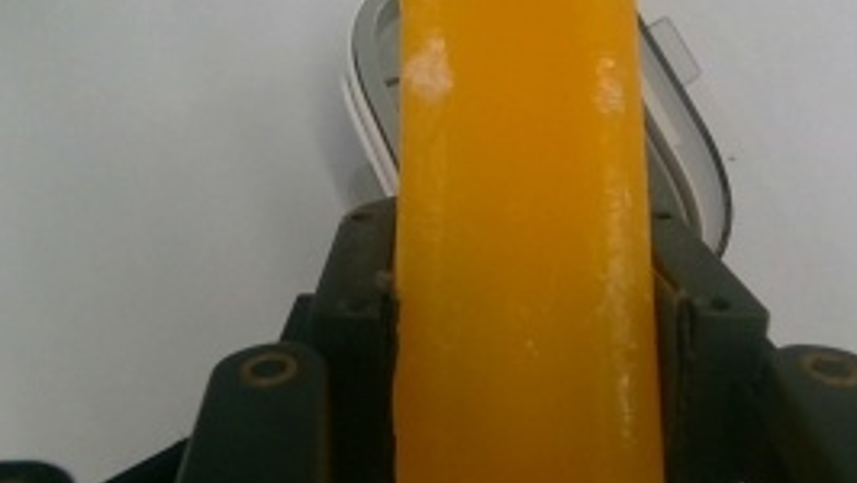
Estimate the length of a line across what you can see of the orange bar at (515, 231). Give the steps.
Actual size ≈ 3.0 cm
Edge pixels: (397, 234), (648, 229)
Apparent size = sqrt((648 - 397)^2 + (234 - 229)^2) = 251 px
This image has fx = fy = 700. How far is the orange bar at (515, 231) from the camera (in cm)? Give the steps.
Distance from the camera = focal length * actual size / apparent size = 700 * 3.0 / 251 = 8.4 cm
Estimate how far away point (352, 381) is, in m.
0.078
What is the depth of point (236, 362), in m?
0.072
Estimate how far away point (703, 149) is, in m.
0.184
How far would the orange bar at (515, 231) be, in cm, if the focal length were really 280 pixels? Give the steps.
Distance from the camera = focal length * actual size / apparent size = 280 * 3.0 / 251 = 3.3 cm
